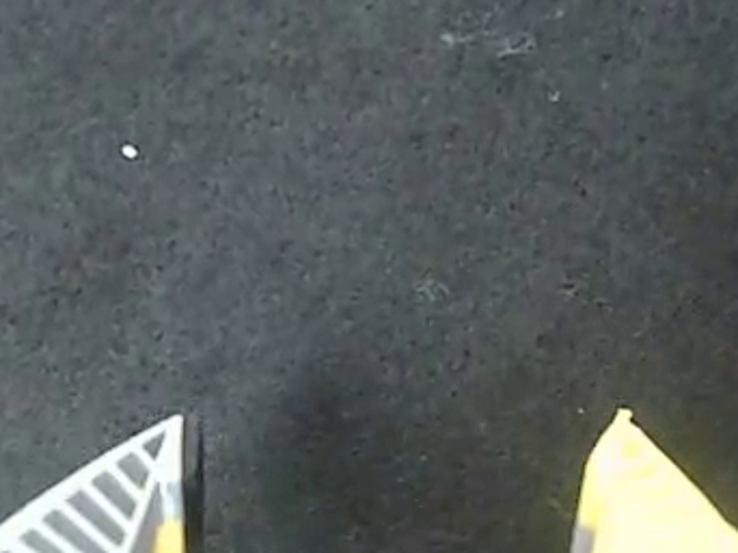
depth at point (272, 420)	15 cm
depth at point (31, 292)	14 cm
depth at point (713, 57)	16 cm
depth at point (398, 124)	15 cm
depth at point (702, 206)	16 cm
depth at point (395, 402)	15 cm
